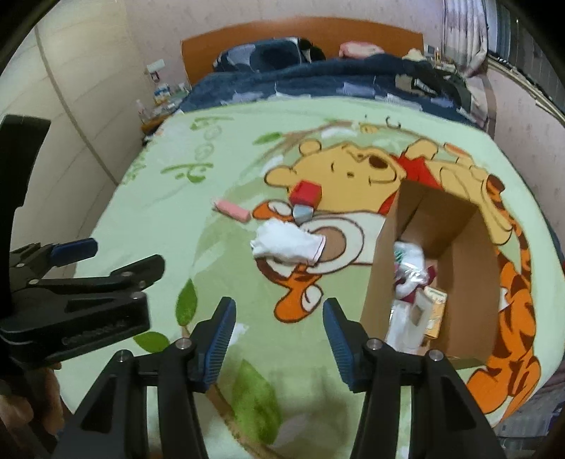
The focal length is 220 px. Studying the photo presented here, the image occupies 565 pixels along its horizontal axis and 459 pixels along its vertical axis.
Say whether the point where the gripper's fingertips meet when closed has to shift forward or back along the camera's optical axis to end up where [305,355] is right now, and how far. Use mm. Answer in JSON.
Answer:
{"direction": "forward", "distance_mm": 174}

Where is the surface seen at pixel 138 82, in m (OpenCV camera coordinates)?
(-1.119, -1.298, 1.093)

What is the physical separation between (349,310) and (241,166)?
1.464ft

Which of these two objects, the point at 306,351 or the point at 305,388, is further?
the point at 306,351

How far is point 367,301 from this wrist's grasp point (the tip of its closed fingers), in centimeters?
23.1

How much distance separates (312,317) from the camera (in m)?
0.33

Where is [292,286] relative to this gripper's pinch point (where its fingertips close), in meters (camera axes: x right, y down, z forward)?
(0.022, 0.037, 0.240)

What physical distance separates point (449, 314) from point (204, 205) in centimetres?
54.5

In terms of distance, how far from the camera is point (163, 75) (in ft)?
4.01

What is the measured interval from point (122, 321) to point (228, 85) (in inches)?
56.27

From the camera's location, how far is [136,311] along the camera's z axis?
3.24 inches

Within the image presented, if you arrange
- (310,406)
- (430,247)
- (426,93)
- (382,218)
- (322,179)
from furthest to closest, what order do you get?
(426,93) > (322,179) > (382,218) > (430,247) > (310,406)

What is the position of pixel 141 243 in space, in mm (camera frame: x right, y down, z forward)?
(-340, -2, 462)

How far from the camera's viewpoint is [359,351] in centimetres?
7.8

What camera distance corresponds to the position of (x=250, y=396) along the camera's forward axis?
0.893 feet

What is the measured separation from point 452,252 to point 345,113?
1.997ft

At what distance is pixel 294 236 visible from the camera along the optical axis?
379 millimetres

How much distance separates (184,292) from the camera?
1.266ft

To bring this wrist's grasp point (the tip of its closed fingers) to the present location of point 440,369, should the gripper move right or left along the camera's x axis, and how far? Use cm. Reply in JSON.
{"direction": "right", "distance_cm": 6.4}

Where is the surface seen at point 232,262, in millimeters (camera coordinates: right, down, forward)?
(-88, 36, 409)

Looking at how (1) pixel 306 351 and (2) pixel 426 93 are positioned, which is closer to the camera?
(1) pixel 306 351

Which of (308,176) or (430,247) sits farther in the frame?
(308,176)

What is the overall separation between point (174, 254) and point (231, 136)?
447 millimetres

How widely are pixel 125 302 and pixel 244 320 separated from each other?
0.947ft

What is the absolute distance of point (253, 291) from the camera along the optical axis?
0.38 meters

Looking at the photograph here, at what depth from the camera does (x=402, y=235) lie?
0.34 metres

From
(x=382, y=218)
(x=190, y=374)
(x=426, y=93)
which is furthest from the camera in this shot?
(x=426, y=93)
